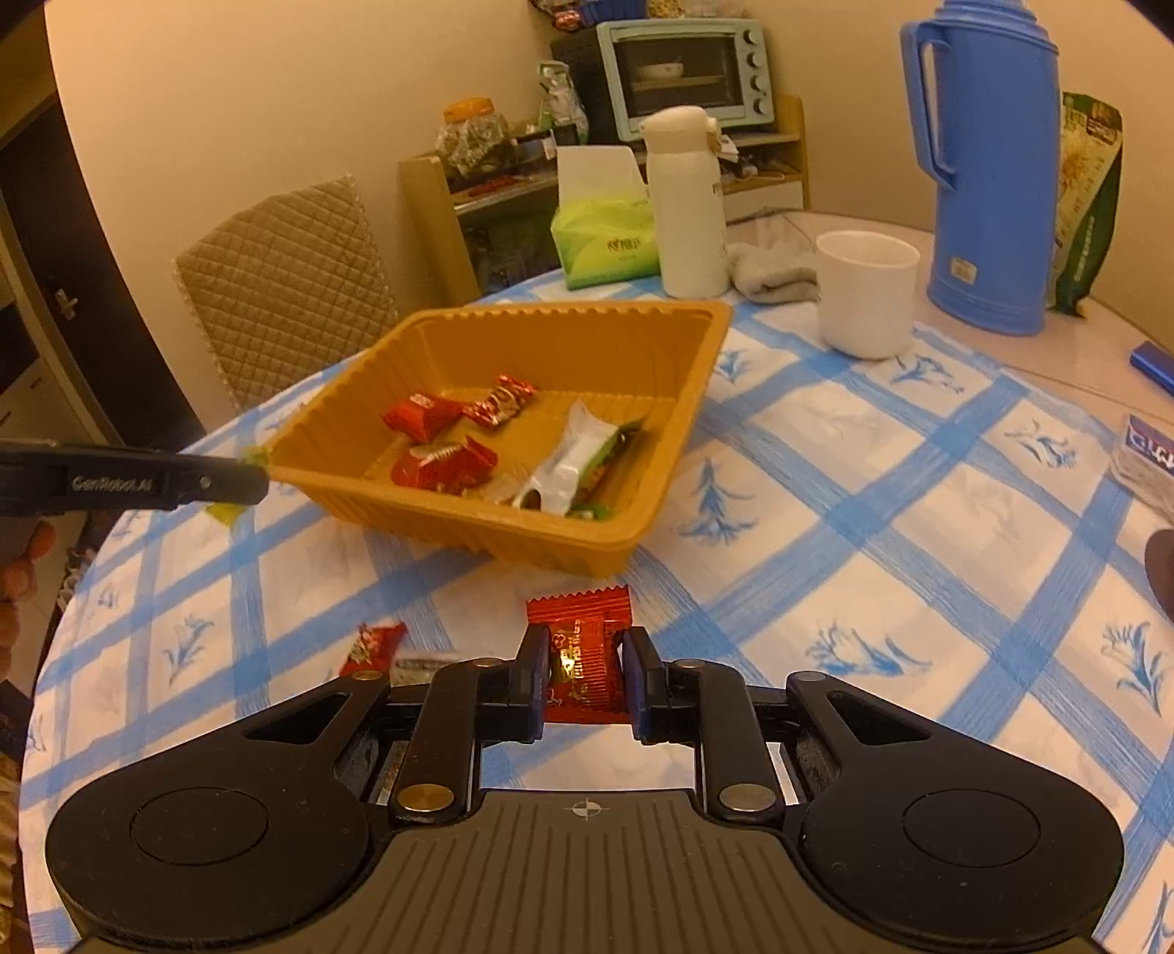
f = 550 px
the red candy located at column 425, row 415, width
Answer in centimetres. about 4.3 cm
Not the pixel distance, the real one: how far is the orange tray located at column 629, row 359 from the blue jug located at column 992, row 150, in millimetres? about 378 mm
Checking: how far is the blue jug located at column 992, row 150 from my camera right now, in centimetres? about 29.0 cm
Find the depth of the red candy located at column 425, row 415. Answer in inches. about 15.3 in
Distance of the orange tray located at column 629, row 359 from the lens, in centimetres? about 37.8 cm
